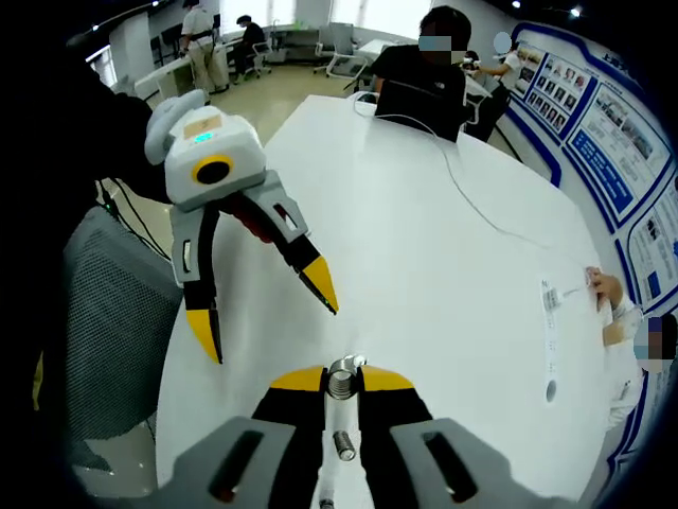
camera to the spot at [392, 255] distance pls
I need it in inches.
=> 11.6 inches
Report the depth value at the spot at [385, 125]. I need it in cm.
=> 46.6 centimeters
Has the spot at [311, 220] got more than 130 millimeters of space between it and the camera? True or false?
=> True
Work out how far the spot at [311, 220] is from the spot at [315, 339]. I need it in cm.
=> 16.1 centimeters
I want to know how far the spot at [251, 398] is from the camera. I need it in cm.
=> 19.2 centimeters
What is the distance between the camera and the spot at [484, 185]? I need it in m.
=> 0.412 meters
